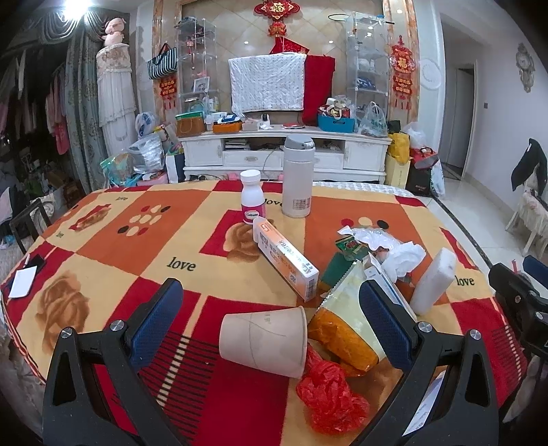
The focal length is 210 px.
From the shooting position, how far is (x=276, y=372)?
7.06 inches

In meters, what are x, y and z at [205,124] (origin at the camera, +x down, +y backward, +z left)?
(-0.984, -1.821, 0.642)

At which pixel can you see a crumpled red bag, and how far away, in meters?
[328,394], 0.134 meters

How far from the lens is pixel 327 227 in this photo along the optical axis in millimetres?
432

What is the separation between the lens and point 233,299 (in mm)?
290

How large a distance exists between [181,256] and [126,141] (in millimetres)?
2291

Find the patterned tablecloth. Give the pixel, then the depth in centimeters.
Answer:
[102, 247], 39.0 centimeters

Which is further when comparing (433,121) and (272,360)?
(433,121)

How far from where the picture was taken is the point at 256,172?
41.6cm

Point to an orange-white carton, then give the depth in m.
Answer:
[284,257], 0.291 m

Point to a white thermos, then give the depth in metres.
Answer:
[297,175], 0.420 metres

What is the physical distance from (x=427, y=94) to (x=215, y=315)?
2.605m

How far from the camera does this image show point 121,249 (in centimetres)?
38.5

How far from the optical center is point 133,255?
36.7 centimetres

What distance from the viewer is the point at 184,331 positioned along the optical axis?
0.240 metres

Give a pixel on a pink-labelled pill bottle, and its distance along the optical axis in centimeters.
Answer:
(252, 197), 42.6 centimeters

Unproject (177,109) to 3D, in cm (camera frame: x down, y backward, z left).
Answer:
(-129.4, -195.2, 105.8)

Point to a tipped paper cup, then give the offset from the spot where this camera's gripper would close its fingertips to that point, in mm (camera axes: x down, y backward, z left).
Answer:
(263,339), offset (77, -55, 7)

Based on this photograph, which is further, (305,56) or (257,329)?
(305,56)

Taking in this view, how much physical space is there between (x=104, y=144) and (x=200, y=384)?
2.493 meters

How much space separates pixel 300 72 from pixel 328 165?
3.239 feet

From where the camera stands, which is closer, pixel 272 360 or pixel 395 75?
pixel 272 360

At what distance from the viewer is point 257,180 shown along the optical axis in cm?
41.0
